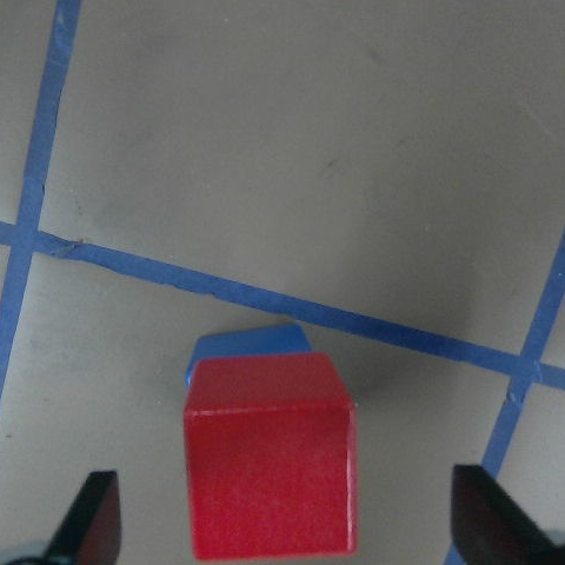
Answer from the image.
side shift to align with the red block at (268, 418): Left by 0.004m.
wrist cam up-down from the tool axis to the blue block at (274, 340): Up by 0.026m.
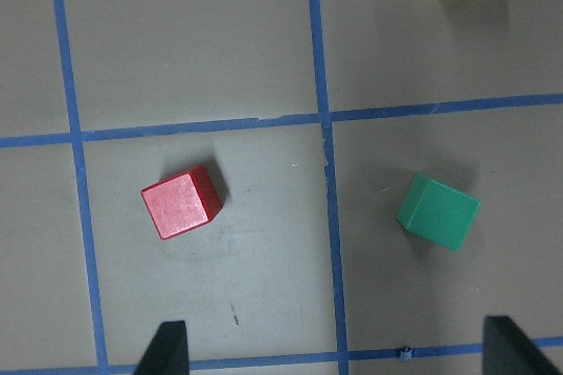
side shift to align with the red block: Left by 0.110m.
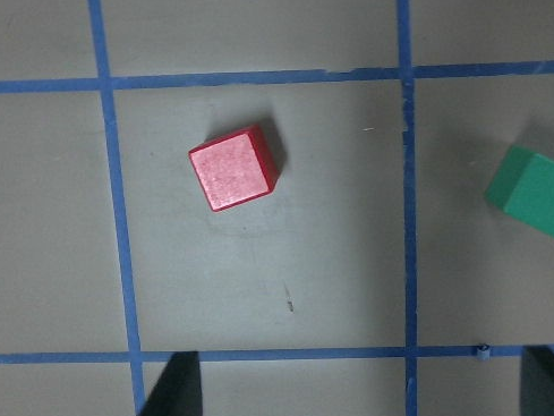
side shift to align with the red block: Left by 0.071m.
